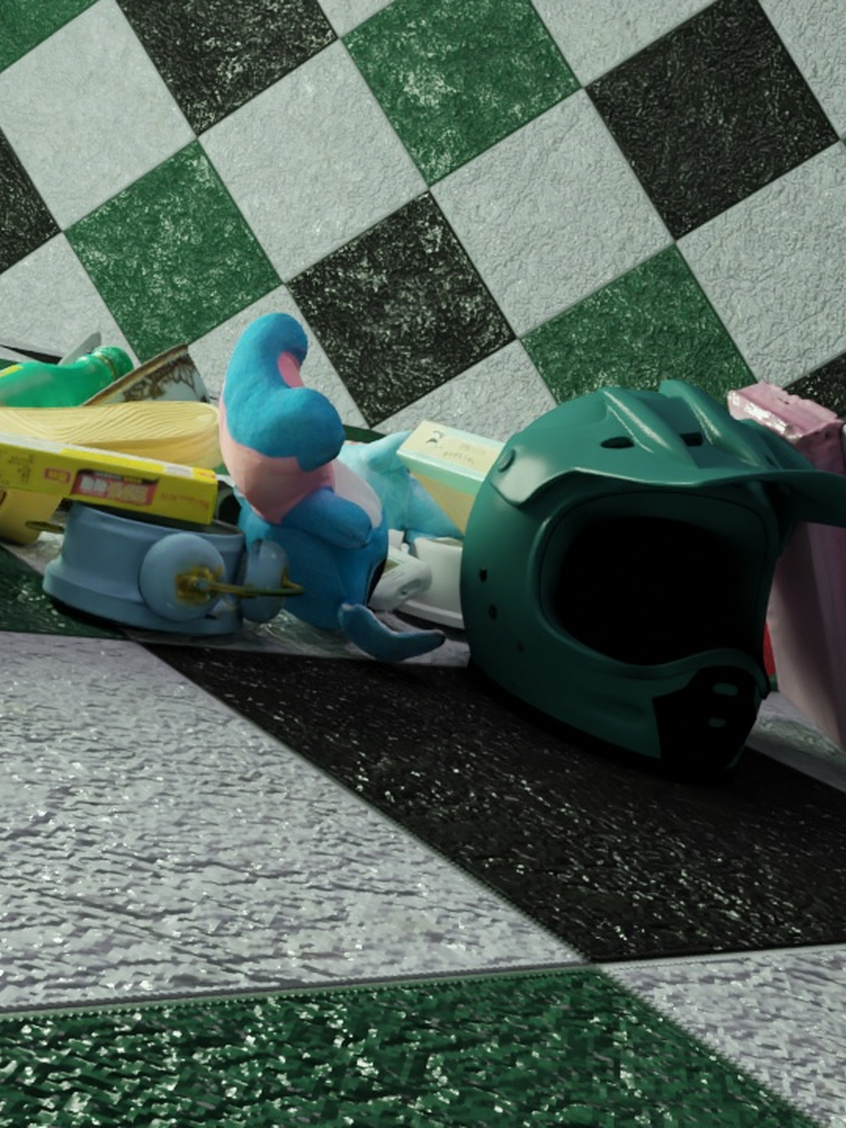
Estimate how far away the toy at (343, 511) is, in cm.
86.4
